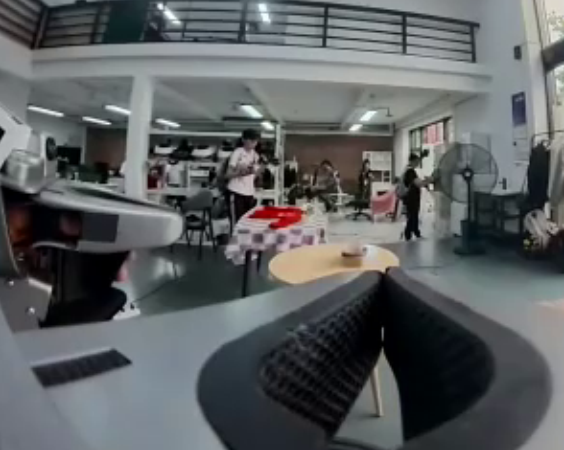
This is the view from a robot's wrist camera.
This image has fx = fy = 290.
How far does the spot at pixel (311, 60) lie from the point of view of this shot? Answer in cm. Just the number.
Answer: 424.5
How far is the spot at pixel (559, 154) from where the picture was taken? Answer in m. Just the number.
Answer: 2.156
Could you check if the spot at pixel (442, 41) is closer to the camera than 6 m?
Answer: yes
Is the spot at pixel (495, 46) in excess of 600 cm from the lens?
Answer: no
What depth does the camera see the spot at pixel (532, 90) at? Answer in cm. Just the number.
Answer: 270.1
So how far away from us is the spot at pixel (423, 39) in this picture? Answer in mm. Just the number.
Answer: 4021
